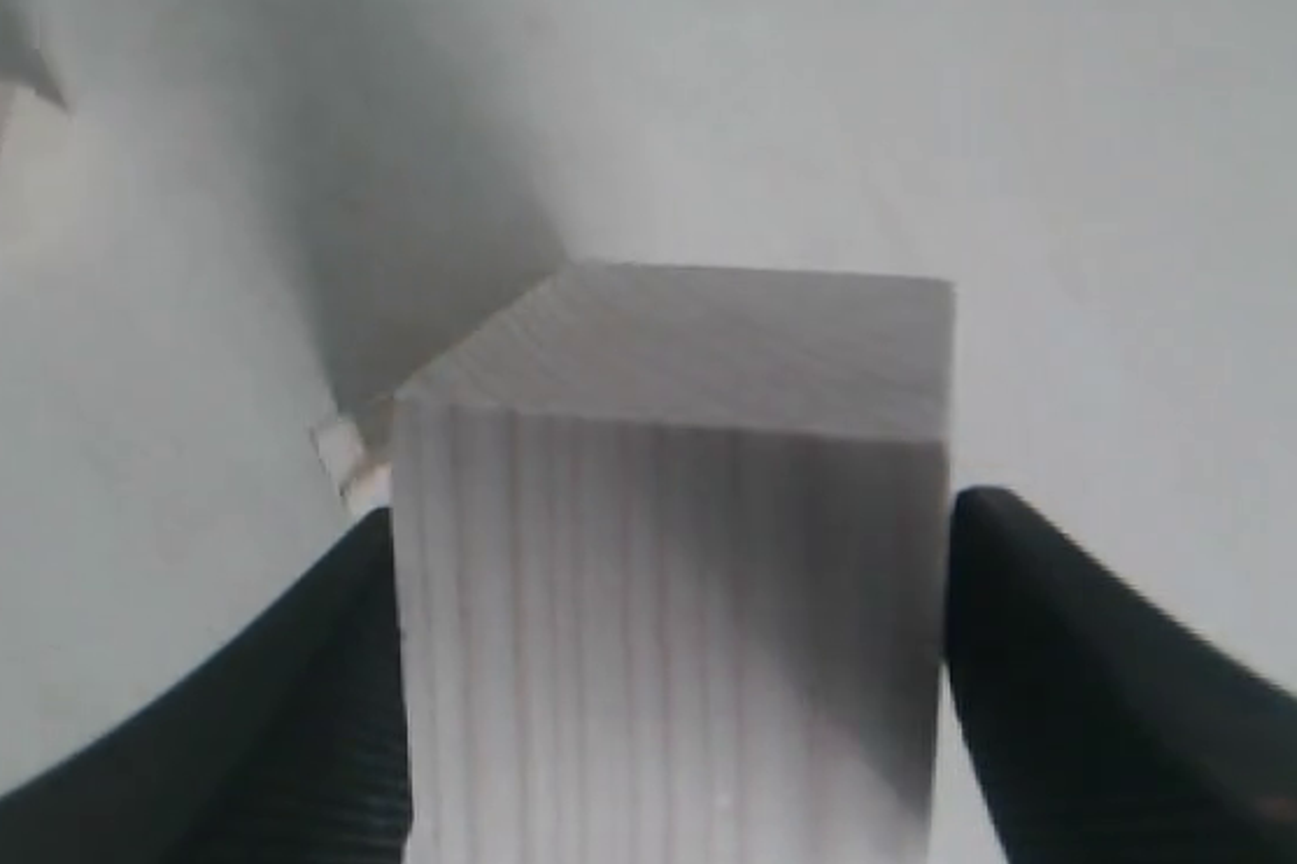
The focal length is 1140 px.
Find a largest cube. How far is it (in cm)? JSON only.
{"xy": [669, 478], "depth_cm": 10.2}
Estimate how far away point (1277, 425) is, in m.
0.383
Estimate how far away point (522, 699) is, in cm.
10.6
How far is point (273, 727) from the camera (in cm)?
7.9
